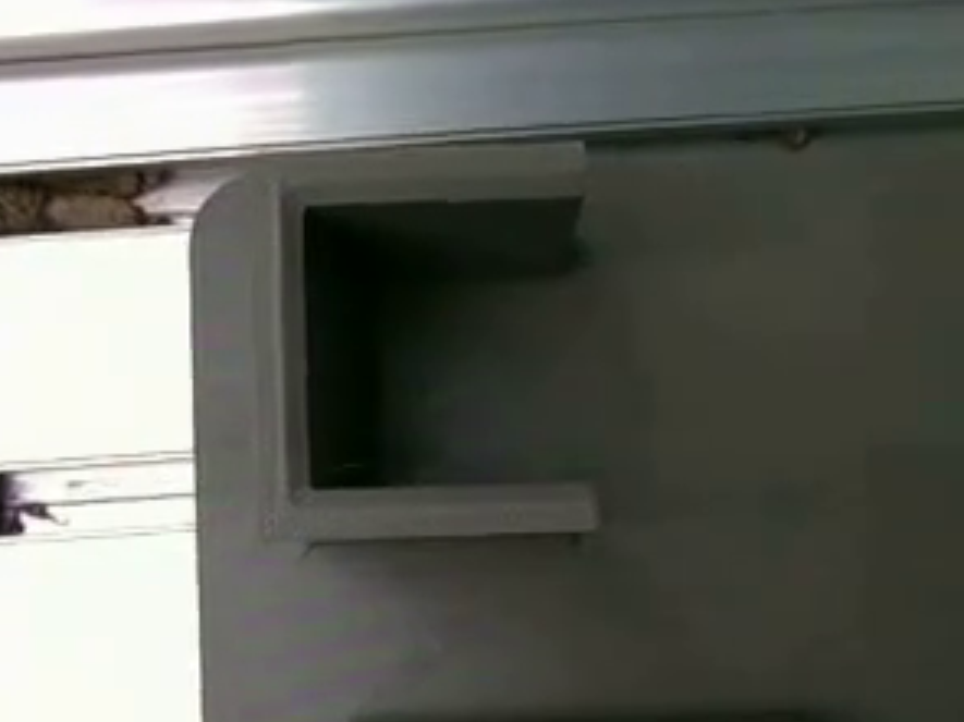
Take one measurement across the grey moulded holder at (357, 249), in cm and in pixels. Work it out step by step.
Physical size ~ 3.8 cm
Edge pixels: (387, 157), (402, 536)
Size in the image = sqrt((402 - 387)**2 + (536 - 157)**2) = 379 px
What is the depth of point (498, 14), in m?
0.17
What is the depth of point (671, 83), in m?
0.17
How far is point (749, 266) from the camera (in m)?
0.17
